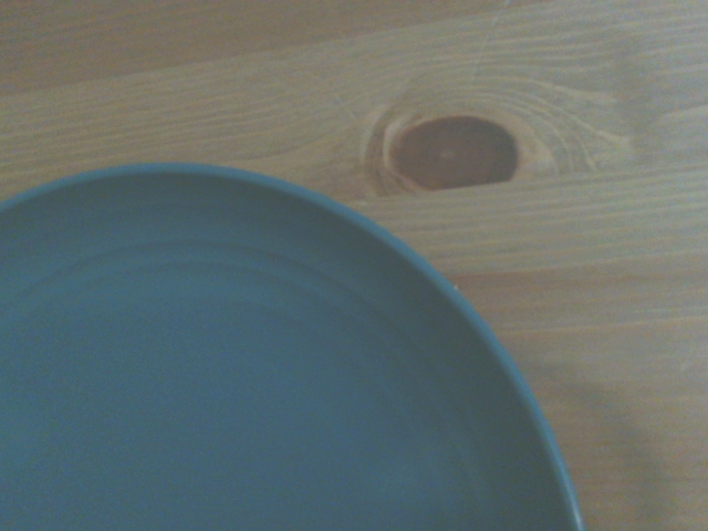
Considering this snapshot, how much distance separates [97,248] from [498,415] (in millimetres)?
106

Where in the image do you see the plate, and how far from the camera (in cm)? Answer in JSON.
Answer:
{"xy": [221, 387], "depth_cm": 16.3}

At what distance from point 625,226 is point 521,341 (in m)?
0.035

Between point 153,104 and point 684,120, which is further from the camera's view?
point 153,104

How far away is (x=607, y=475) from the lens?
5.67 inches

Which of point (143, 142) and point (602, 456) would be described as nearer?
point (602, 456)

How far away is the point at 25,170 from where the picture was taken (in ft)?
0.637

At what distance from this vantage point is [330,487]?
5.95 inches

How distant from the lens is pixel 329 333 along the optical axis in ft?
0.520

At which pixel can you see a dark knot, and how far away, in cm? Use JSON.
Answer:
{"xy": [451, 153], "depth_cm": 16.6}

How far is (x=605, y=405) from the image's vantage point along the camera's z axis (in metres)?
0.146

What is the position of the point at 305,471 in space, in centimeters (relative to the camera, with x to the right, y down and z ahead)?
(-1.0, 4.5, 15.3)

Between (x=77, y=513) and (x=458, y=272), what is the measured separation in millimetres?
109

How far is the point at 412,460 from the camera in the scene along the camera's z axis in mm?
149

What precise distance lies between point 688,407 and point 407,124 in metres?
0.092

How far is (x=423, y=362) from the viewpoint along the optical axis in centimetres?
15.0

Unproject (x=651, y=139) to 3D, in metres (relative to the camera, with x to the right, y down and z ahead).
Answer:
(0.069, -0.031, 0.155)

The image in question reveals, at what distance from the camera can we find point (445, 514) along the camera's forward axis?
0.144 metres
